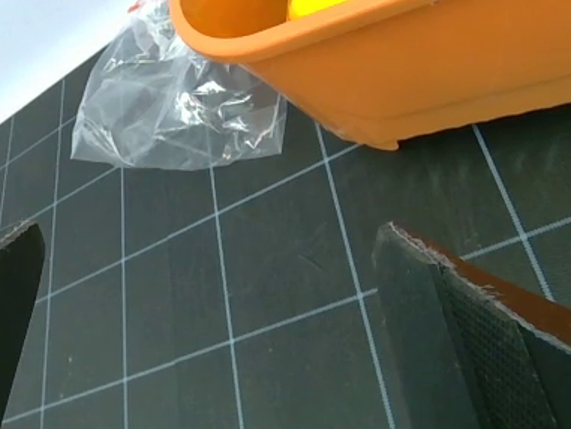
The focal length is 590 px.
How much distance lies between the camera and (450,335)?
0.368 feet

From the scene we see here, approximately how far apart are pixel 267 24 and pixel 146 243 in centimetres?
22.7

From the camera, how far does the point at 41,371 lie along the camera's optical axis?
53.3 cm

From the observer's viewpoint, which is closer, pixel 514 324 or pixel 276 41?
pixel 514 324

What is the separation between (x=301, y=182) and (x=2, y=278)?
0.340 metres

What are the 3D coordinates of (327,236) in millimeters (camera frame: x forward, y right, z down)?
(420, 28, 15)

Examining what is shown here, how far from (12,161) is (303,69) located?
0.536m

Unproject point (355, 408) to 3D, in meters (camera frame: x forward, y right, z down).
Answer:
(0.367, 0.041, 0.116)

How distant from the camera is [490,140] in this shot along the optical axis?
38.0cm

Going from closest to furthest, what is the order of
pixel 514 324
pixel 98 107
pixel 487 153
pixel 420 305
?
pixel 514 324, pixel 420 305, pixel 487 153, pixel 98 107

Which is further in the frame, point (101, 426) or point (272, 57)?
point (101, 426)

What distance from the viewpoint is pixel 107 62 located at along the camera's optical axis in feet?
1.824

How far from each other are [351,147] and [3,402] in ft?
1.124

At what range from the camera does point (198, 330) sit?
45.1 centimetres

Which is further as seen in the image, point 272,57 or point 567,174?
point 567,174

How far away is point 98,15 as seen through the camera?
669 millimetres

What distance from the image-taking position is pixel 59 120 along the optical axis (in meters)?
0.677

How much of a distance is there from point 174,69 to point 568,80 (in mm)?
308

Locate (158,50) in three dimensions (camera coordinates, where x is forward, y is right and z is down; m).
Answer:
(0.526, -0.118, -0.152)

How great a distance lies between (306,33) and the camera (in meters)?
0.267

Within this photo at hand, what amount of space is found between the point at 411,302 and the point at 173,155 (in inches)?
15.75

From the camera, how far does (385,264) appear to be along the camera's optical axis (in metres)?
0.151

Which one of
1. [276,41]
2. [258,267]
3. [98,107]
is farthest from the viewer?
[98,107]
